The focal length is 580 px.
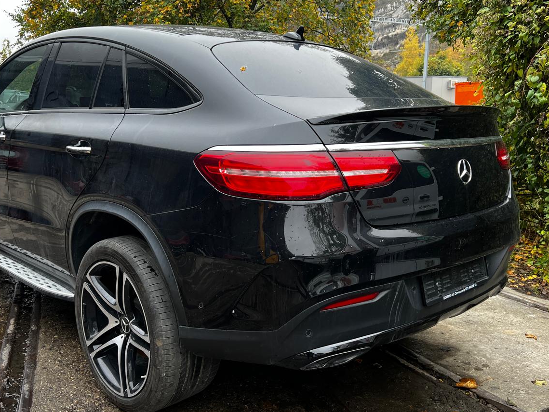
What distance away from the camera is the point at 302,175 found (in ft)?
6.50

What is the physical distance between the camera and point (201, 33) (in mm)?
2866

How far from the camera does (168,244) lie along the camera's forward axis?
2236 mm

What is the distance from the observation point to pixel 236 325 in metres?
2.10

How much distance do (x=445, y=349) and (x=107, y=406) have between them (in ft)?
6.17

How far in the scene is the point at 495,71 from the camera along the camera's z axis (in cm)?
521

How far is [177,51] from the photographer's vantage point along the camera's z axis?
259 centimetres

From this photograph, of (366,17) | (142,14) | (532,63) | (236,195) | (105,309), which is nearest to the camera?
(236,195)

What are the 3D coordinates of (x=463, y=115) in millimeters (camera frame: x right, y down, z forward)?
(808, -385, 2513)

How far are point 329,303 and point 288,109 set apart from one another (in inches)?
28.9

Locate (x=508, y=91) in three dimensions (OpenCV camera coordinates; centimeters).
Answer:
(198, -97, 500)

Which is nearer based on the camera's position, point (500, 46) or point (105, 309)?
point (105, 309)

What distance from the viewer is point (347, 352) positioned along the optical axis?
2110 millimetres

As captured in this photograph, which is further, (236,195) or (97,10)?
(97,10)

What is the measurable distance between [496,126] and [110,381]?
2.19 m

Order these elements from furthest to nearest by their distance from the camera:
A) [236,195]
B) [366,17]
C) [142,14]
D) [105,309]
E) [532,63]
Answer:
[366,17]
[142,14]
[532,63]
[105,309]
[236,195]

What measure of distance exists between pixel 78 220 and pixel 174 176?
0.83 meters

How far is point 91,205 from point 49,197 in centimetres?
48

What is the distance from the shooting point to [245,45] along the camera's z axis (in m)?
2.78

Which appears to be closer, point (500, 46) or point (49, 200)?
point (49, 200)

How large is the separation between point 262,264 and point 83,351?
1.49 m

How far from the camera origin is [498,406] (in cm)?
273

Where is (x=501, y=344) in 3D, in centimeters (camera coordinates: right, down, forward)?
(130, 80, 337)
